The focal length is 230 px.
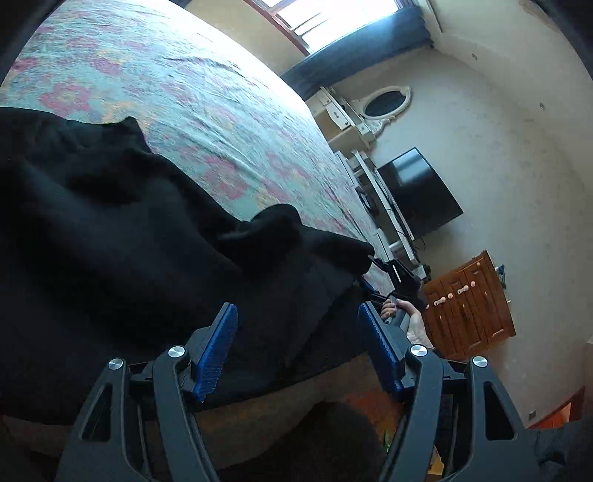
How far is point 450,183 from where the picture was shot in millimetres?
1818

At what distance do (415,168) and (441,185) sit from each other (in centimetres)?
33.3

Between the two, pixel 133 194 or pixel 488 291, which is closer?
pixel 133 194

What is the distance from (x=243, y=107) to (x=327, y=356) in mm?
567

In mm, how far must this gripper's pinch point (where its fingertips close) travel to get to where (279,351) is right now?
110

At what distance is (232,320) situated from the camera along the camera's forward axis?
0.365ft

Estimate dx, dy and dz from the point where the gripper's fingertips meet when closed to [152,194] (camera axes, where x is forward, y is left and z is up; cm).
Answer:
(2.7, 11.9, 7.8)

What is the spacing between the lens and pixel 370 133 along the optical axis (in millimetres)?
2376

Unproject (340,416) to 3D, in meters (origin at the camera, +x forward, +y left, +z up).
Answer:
(0.199, -0.049, -0.189)

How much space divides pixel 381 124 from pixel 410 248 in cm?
174.4

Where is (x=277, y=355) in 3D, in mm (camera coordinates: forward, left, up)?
(208, 19, -107)

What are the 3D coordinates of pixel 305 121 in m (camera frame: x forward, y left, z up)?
(1.050, -0.043, 0.657)

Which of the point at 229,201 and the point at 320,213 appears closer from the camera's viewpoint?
the point at 229,201

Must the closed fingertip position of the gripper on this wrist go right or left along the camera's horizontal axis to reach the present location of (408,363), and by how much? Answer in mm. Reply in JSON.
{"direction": "right", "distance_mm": 44}

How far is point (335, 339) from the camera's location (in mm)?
317

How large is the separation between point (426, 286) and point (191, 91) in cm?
173.0

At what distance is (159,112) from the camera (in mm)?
226

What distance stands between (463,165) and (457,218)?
590mm

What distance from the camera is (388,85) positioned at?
2461mm

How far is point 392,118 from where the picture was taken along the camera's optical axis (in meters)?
2.35

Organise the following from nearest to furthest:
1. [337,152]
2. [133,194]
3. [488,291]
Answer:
[133,194]
[488,291]
[337,152]

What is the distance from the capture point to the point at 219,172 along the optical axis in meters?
0.28

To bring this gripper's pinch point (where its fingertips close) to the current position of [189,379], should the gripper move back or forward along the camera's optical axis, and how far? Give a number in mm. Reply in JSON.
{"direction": "back", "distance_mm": 66}

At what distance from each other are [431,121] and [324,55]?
5.393 feet

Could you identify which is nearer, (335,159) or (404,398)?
(404,398)

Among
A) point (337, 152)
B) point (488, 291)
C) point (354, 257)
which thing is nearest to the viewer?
point (354, 257)

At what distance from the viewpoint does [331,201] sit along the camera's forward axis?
0.65 metres
